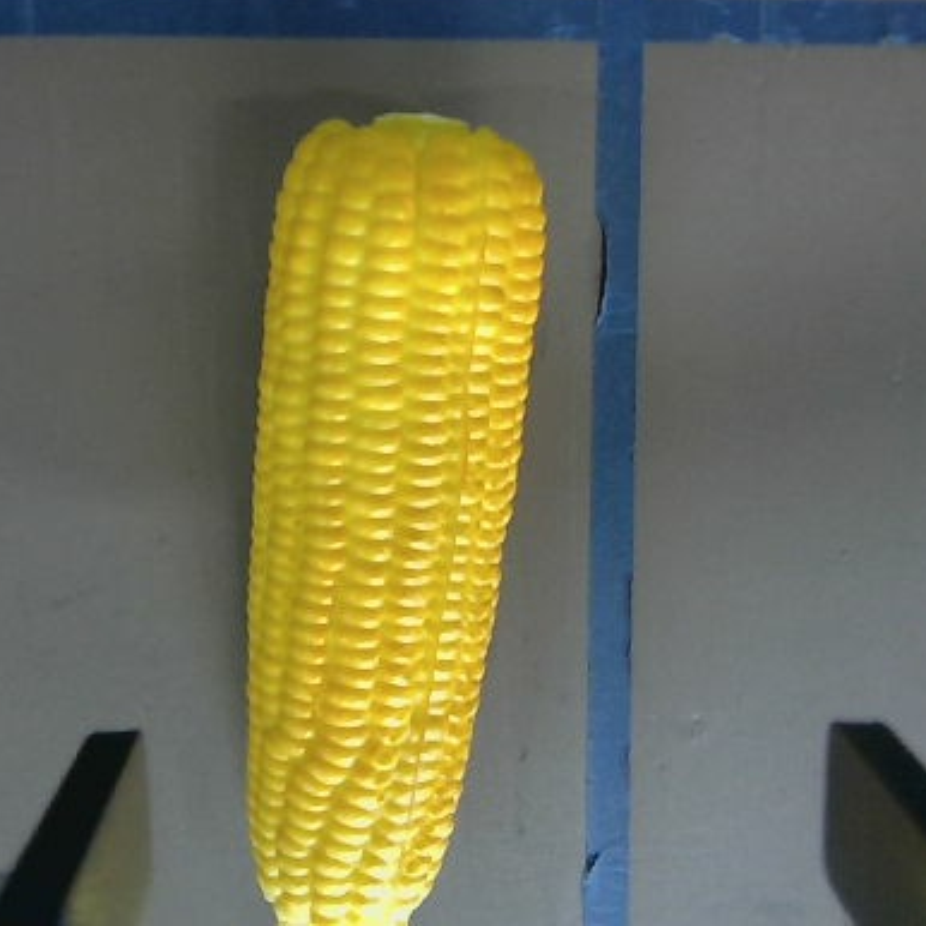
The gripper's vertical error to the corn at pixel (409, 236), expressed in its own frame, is 74 mm up.
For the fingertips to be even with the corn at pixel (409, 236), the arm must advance 36 mm.
